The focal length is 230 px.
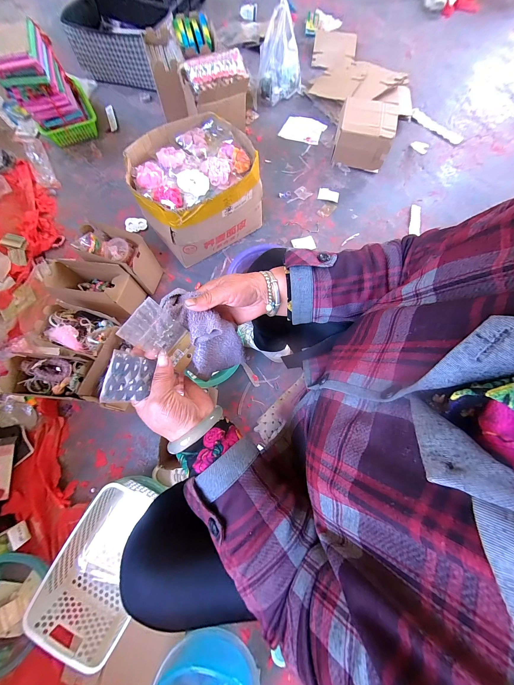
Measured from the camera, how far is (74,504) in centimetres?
65.5

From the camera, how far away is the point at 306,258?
0.310m

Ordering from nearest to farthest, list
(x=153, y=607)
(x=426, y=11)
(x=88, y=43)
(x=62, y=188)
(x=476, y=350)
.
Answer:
(x=476, y=350)
(x=153, y=607)
(x=62, y=188)
(x=88, y=43)
(x=426, y=11)

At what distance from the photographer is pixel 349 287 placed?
31.3 centimetres

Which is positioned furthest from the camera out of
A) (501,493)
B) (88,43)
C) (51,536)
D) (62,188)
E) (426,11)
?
(426,11)

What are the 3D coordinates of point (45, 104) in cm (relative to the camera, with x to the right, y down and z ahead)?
(-87.8, -98.8, 95.8)

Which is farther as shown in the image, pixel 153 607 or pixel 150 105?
pixel 150 105

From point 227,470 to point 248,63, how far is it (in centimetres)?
205.7

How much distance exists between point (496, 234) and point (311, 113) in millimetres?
1519

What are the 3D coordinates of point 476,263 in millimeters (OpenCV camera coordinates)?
(177, -64, 189)

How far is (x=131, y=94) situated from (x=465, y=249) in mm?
1819

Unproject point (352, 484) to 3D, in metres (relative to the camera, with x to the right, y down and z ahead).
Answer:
(0.075, 0.111, 0.185)

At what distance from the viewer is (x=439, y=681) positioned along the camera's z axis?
11.0 cm

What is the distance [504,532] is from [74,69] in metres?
2.397

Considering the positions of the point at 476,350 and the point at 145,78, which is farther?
the point at 145,78

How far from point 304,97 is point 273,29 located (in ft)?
0.965

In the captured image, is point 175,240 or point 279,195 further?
point 279,195

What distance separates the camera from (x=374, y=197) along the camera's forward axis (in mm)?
1056

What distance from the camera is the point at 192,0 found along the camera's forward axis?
1480 mm

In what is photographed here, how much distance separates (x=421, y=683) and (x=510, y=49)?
116.26 inches

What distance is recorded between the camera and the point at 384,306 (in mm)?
278

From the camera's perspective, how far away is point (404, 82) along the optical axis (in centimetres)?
122.1

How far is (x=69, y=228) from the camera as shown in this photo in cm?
95.4
